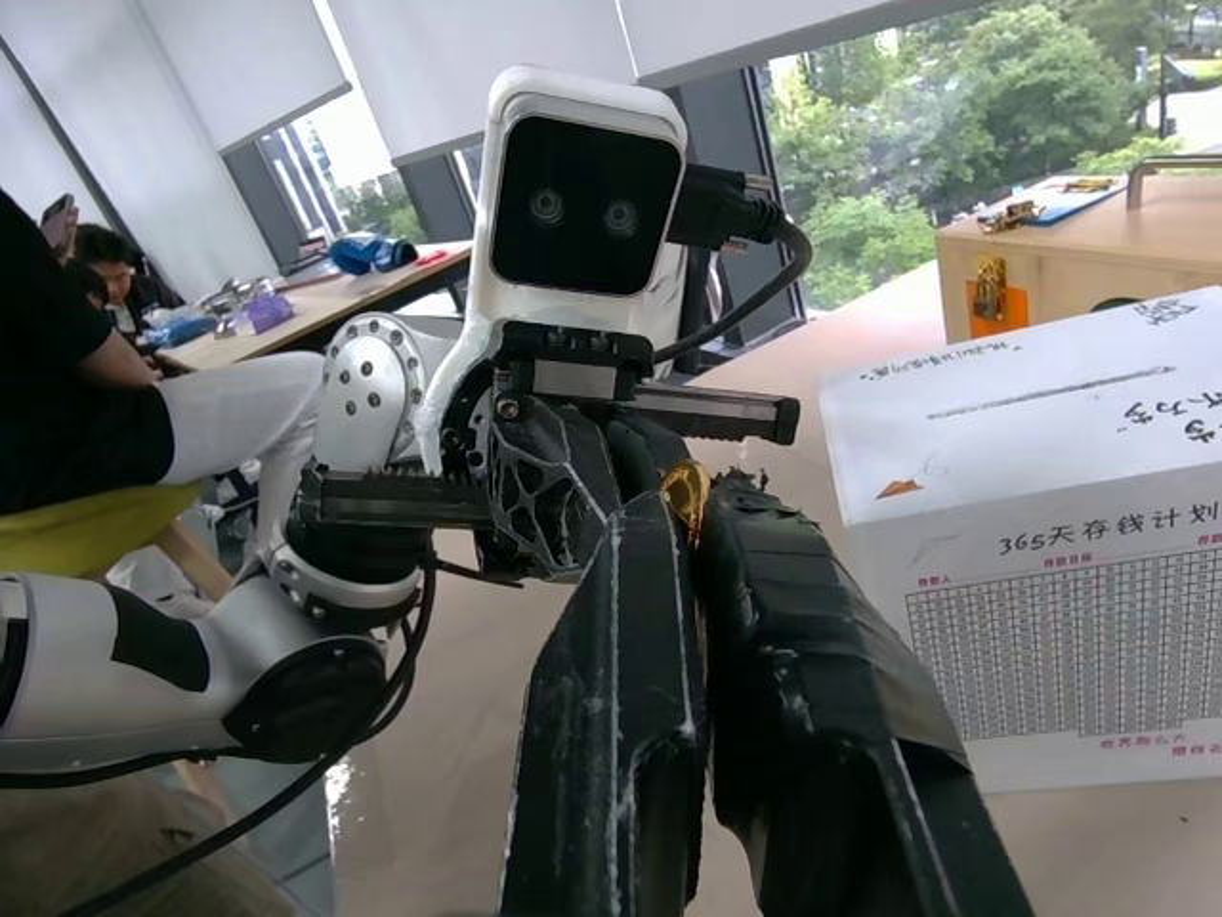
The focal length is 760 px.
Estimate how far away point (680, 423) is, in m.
0.176
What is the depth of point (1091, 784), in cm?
27.4
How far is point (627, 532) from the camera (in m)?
0.078
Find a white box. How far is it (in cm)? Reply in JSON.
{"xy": [1028, 476], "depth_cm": 23.0}
